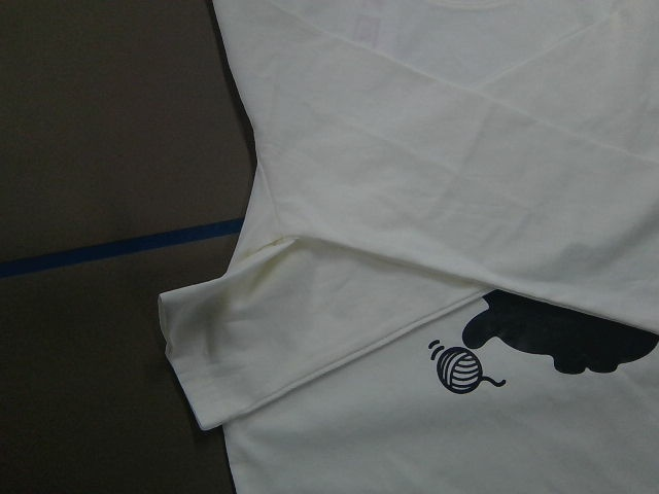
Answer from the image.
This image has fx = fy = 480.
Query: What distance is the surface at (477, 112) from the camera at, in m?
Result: 0.364 m.
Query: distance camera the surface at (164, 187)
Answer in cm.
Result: 33.0 cm.
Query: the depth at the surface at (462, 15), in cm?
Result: 38.2 cm.
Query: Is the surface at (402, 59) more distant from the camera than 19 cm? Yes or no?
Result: Yes.
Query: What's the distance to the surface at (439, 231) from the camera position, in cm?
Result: 34.3 cm.
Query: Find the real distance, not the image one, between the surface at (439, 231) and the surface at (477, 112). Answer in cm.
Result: 9.9 cm.
